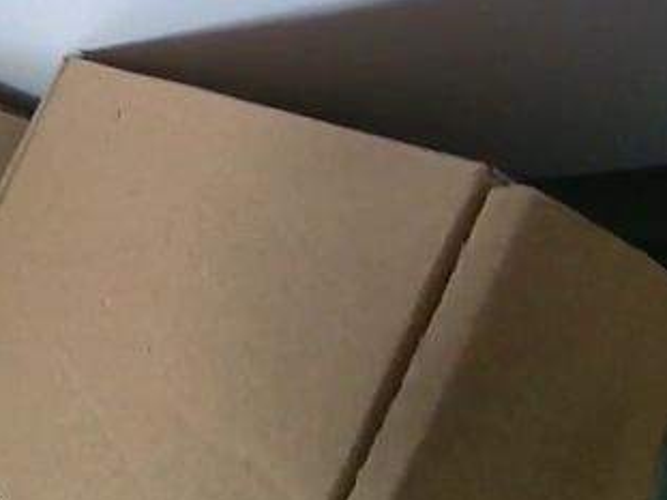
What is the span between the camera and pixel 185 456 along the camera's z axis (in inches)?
4.72

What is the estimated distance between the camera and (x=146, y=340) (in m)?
0.14

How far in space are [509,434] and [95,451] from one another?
0.07 m

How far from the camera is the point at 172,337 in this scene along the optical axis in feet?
0.44

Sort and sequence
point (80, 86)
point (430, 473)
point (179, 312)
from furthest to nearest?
point (80, 86)
point (179, 312)
point (430, 473)

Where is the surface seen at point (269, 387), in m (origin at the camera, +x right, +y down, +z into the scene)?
(-0.009, 0.018, 0.111)

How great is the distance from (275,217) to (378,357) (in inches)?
1.32

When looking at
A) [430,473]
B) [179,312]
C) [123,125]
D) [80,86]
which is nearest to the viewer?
[430,473]

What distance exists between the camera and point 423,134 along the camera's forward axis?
0.23 meters

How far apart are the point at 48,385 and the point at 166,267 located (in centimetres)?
4.2

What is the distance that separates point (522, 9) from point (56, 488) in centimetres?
12.1

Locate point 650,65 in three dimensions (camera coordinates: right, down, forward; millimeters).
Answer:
(63, -37, 169)

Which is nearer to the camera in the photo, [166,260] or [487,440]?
[487,440]

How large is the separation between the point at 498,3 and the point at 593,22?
0.70 inches

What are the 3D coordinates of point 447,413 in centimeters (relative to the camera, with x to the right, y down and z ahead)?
(1.2, 1.7, 9.3)

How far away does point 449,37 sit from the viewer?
175 mm

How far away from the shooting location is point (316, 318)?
108 millimetres

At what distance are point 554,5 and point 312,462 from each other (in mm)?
98

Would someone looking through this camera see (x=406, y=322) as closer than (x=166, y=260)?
Yes

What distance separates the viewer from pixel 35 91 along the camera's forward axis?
0.27 metres

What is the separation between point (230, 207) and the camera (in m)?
0.13

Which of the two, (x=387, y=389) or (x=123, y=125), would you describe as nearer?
(x=387, y=389)

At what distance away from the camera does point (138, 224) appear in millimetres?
158
